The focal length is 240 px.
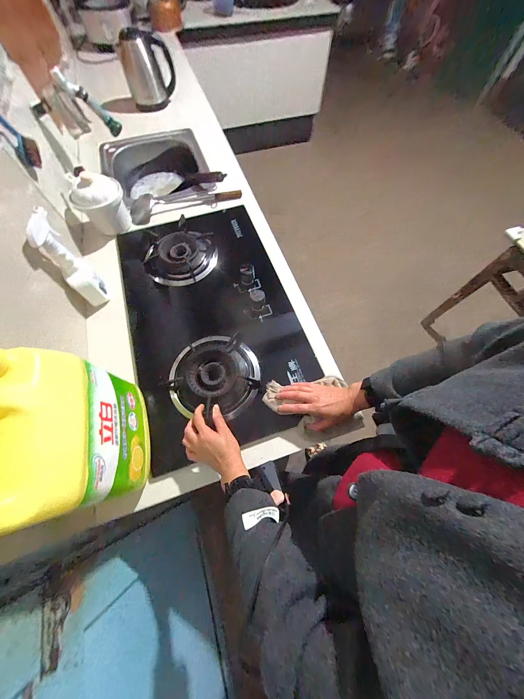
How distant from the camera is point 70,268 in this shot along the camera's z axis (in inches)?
25.48

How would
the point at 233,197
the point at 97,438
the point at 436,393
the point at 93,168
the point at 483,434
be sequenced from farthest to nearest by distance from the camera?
the point at 93,168, the point at 233,197, the point at 97,438, the point at 436,393, the point at 483,434

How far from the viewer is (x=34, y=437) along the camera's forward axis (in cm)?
30.6

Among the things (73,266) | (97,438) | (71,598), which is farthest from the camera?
(73,266)

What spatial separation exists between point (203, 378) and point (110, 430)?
216 millimetres

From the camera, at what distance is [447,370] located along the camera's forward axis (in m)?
0.41

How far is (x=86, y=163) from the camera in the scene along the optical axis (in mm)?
1301

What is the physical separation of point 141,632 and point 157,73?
9.373 feet

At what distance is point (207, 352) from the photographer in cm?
59.5

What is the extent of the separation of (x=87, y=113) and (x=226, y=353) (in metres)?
1.30

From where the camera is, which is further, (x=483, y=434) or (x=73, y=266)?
(x=73, y=266)

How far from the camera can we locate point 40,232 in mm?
586

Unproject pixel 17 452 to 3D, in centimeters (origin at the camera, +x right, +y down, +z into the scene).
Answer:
(-29.4, 12.4, 28.8)

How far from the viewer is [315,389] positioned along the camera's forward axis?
0.54 meters

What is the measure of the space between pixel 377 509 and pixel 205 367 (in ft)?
1.49

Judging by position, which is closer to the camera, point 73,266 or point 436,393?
point 436,393

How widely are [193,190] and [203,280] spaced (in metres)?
0.55

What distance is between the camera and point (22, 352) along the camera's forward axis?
0.34 metres

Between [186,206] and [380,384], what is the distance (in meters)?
0.94

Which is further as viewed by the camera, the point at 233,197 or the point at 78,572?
the point at 233,197

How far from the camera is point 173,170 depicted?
1.26 meters

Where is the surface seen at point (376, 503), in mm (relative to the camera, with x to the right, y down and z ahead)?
(101, 136, 210)

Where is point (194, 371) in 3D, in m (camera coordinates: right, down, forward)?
(-0.163, 0.053, 0.573)
